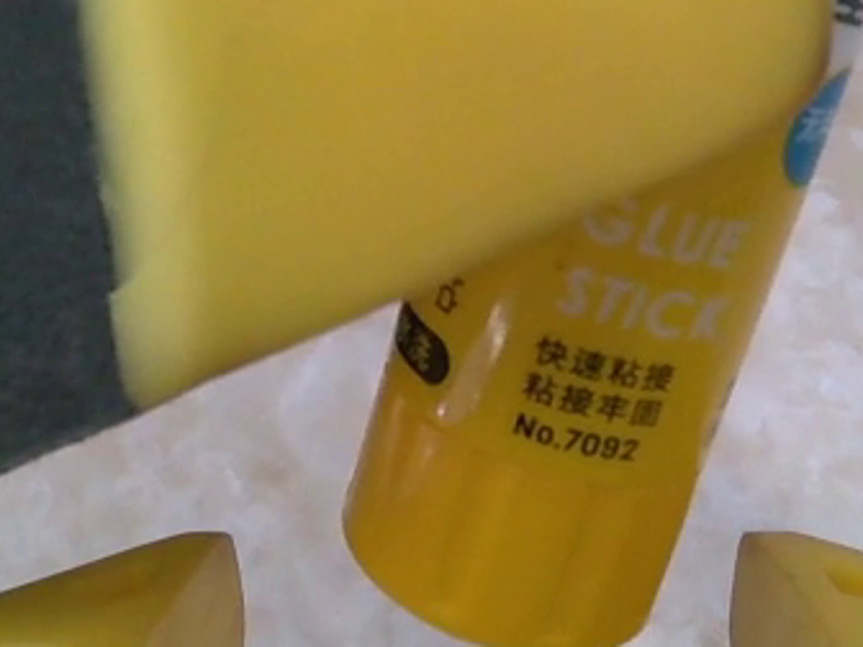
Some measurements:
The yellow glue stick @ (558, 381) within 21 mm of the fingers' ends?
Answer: no
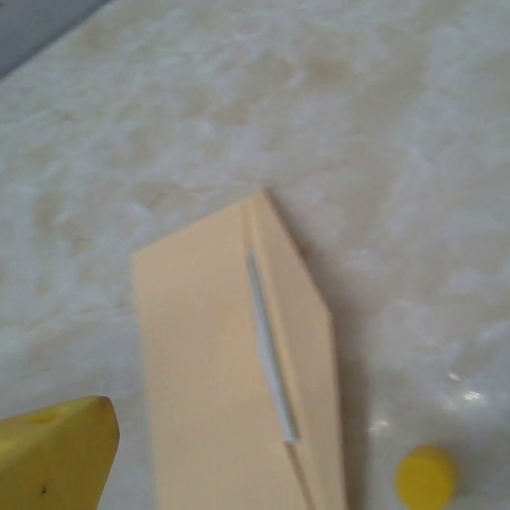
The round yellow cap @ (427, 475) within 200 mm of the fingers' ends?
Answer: yes
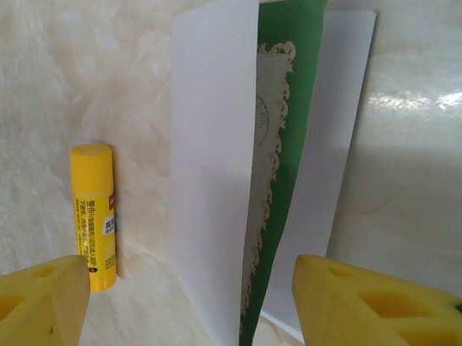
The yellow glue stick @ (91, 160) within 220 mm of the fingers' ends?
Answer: yes
